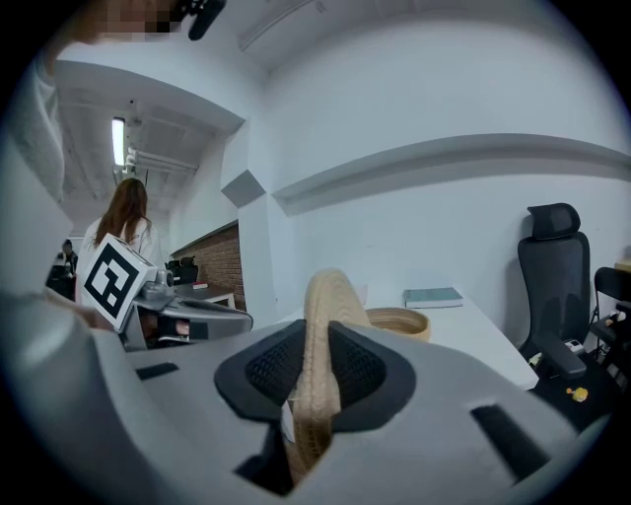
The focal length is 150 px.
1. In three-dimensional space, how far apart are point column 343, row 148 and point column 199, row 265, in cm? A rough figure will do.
About 291 cm.
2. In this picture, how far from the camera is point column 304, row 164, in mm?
About 840 mm.
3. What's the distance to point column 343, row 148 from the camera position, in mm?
About 707 mm.
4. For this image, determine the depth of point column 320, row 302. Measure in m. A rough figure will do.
About 0.11 m.
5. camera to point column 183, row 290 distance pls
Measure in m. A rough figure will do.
About 1.32 m.
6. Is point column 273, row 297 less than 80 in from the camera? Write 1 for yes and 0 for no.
1
